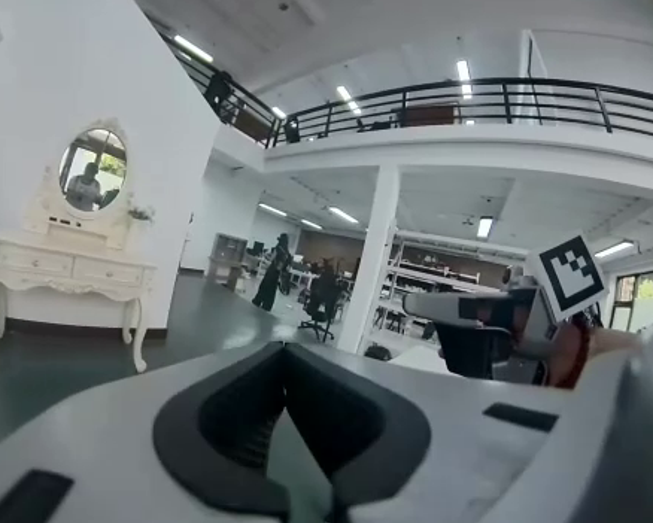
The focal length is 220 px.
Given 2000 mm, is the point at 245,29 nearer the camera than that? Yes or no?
no

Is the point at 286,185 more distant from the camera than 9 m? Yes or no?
no

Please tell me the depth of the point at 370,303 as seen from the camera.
261.2 cm

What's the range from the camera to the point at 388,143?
265.8 cm

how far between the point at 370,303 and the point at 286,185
334.3 cm

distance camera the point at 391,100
293.9 cm

